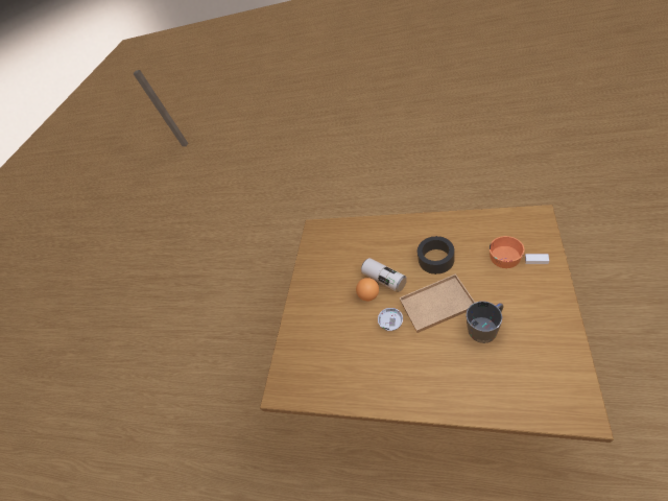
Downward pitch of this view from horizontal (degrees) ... 50
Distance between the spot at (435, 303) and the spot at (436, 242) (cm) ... 19
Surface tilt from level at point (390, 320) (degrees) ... 0
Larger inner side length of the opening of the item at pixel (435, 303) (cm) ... 17
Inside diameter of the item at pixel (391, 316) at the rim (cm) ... 7
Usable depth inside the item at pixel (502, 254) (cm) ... 4
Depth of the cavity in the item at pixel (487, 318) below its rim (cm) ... 7
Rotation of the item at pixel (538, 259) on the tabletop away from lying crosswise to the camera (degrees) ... 11
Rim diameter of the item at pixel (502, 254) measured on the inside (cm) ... 8
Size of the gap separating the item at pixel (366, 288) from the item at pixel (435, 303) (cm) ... 6
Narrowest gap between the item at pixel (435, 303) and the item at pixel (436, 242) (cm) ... 3
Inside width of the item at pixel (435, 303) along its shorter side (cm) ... 11
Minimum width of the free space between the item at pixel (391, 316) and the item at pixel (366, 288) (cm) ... 4
